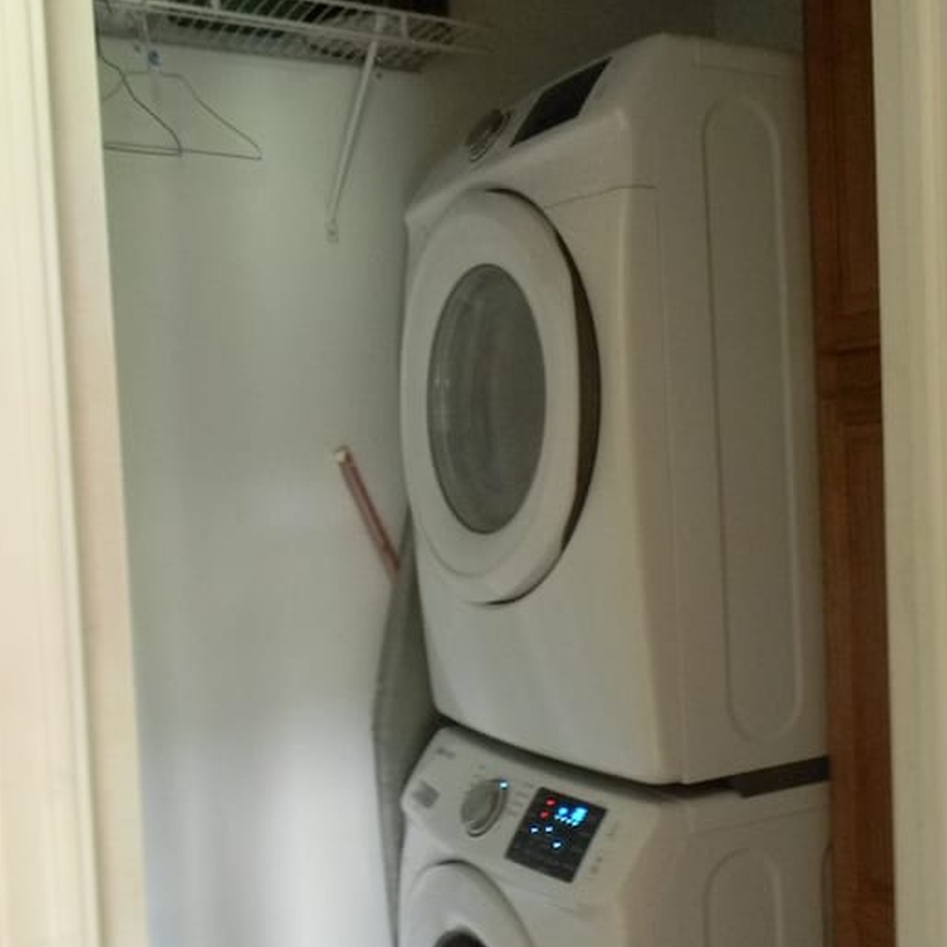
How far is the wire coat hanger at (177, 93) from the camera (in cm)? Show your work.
Endpoints: (104, 147), (261, 147)
Actual size ≈ 25.9 cm
Size in pixels = 261 - 104 = 157 px
Focal length ≈ 1220 px
Depth = focal length * actual size / size in pixels = 1220 * 25.9 / 157 = 201.3 cm
